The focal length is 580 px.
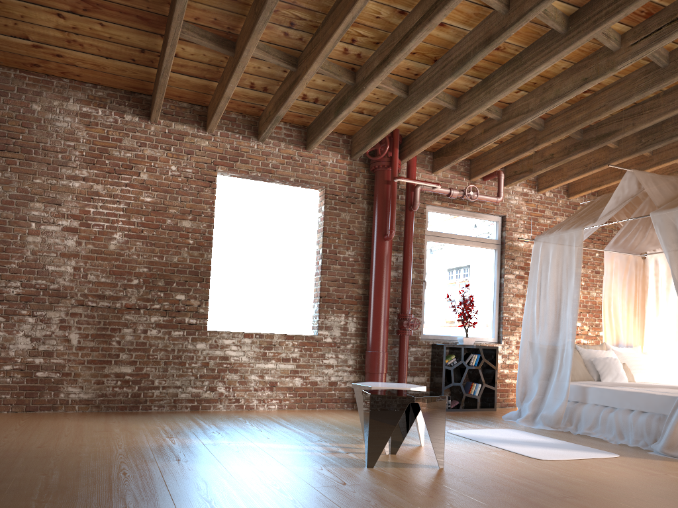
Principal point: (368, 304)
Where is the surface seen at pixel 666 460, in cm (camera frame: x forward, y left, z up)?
(461, -236, -123)

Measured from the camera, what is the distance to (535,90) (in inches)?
234

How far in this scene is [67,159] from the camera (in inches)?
233

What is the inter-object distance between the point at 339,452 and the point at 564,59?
404cm

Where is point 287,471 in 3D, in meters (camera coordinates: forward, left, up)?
(3.65, 0.50, -1.05)

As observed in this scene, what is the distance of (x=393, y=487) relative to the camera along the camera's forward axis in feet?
11.1

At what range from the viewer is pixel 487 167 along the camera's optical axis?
7603 mm

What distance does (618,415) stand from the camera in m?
5.45

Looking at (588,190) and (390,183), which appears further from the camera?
(588,190)

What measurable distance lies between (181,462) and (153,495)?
2.63ft

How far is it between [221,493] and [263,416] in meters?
3.10

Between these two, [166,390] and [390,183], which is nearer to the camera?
[166,390]

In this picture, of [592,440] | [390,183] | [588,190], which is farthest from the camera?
[588,190]

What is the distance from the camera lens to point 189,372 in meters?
6.34

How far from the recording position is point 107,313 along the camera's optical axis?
6032mm

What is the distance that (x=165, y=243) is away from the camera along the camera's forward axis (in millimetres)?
6295

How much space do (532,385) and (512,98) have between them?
312 cm

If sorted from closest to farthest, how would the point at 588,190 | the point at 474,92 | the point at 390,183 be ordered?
the point at 474,92 → the point at 390,183 → the point at 588,190

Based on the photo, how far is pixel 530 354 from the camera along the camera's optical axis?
21.6 feet

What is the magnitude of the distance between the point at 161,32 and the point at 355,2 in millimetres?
1927

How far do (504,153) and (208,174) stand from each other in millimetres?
3597

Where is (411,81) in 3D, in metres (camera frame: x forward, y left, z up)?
(5.83, -0.42, 2.23)
